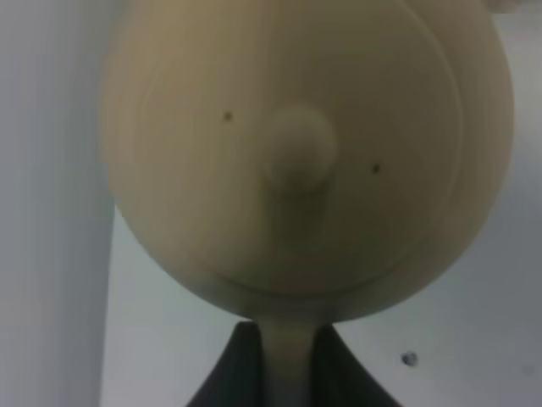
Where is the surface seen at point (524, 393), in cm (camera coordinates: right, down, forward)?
(10.3, 7.8, 21.1)

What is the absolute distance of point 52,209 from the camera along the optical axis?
255mm

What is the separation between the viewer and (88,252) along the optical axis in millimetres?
265

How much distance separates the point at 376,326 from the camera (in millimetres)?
246

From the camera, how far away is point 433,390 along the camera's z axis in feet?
0.762

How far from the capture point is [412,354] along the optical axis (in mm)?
237

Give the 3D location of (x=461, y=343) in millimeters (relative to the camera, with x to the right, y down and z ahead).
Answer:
(82, 61, 223)

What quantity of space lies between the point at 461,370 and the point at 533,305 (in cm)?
4.2

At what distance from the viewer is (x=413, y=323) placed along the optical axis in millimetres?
234

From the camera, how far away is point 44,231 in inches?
10.19

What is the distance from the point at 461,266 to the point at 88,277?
183 millimetres

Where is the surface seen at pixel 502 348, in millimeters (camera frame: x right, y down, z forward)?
(96, 61, 215)

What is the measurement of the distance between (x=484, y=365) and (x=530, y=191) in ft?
0.248

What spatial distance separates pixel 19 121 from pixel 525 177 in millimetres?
221

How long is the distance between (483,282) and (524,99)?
0.075 m

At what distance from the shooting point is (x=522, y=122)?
0.663ft

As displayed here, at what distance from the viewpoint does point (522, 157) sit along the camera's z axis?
203 mm

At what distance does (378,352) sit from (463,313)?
47mm
